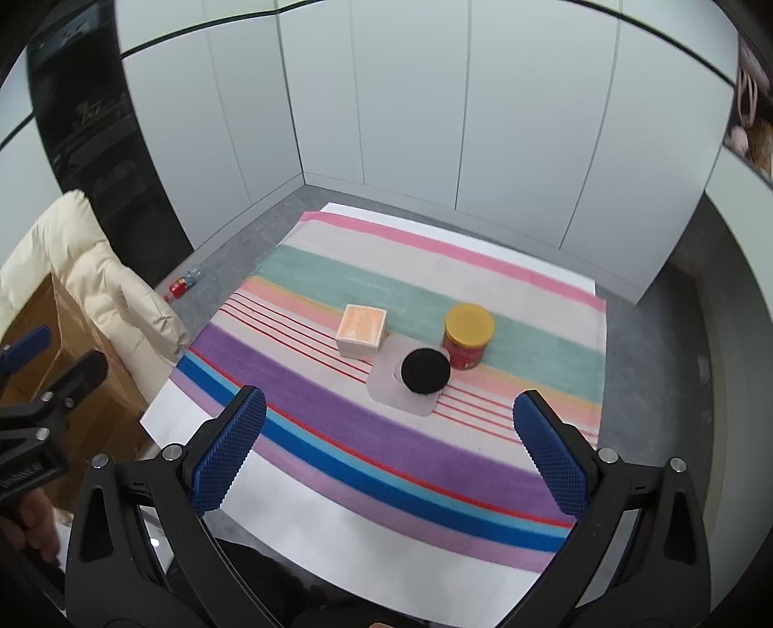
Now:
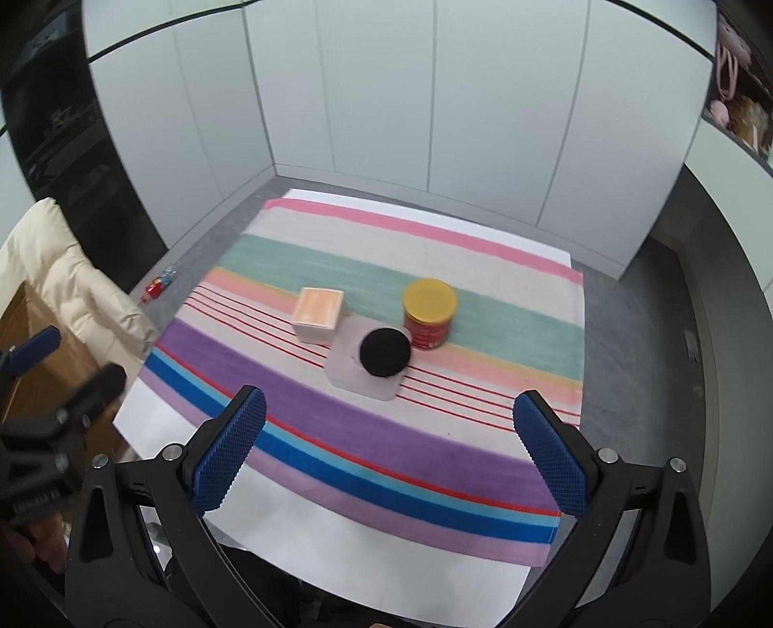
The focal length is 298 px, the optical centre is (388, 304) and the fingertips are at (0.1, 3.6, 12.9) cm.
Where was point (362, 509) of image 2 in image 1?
[393, 516]
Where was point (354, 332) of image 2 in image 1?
[396, 350]
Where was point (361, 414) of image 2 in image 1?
[398, 428]
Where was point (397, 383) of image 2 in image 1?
[435, 400]
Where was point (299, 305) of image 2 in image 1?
[343, 321]
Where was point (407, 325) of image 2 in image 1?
[446, 346]
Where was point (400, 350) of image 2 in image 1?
[439, 369]
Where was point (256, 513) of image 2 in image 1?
[291, 518]
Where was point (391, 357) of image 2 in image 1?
[430, 376]
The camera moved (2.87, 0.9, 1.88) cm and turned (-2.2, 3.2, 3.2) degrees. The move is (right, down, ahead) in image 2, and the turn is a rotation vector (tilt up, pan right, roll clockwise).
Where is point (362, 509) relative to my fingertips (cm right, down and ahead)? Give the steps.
Match in image 1: (393, 516)
Lens distortion: too large to triangulate
Depth by eye ~ 23.2 cm
Right of the camera ~ -2.4 cm
Down from the camera ~ 19.4 cm
Offset = (right, down, depth) - fingertips = (-2.4, 19.4, 23.2) - (0.1, 3.6, 12.9) = (-2.5, 15.8, 10.3) cm
Between the fingers? no
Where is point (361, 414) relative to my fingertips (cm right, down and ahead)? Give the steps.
Match in image 1: (398, 428)
Lens distortion: too large to triangulate
Depth by eye ~ 29.2 cm
Right of the camera ~ -2.8 cm
Down from the camera ~ 11.4 cm
Offset = (right, down, depth) - fingertips = (-2.8, 11.4, 29.2) - (0.1, 3.6, 12.9) = (-2.9, 7.8, 16.3) cm
Between the fingers? no
